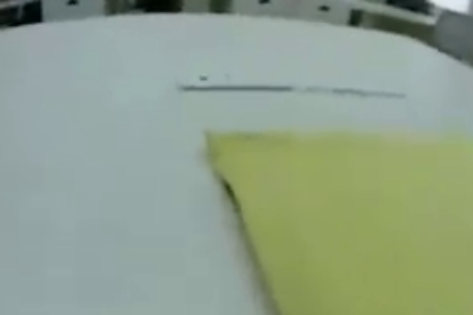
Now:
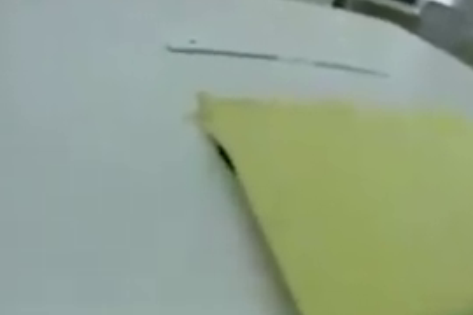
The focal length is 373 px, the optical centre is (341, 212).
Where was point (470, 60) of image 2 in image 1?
out of view
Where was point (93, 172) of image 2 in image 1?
[104, 235]
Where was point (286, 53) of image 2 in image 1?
[302, 82]
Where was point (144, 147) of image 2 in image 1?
[156, 204]
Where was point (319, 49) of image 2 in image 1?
[336, 75]
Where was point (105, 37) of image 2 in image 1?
[115, 78]
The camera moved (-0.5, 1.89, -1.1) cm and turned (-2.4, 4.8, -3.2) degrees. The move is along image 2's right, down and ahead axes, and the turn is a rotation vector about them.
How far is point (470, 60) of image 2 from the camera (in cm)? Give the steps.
Match in image 1: out of view, so can't triangulate
Depth: about 376.3 cm
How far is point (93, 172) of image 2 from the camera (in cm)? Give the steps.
Match in image 1: (104, 235)
Lens distortion: too large to triangulate
Depth: about 16.4 cm
